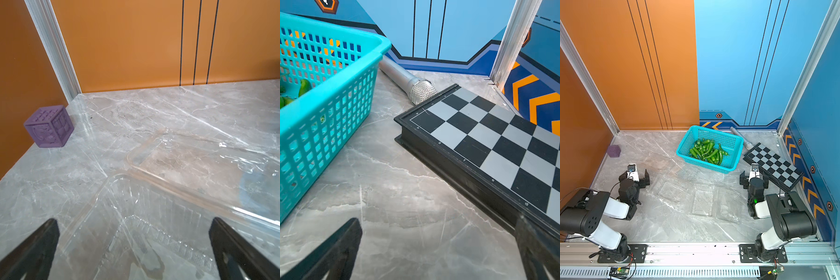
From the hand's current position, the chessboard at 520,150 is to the right.
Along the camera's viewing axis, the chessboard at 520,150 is 8 inches out.
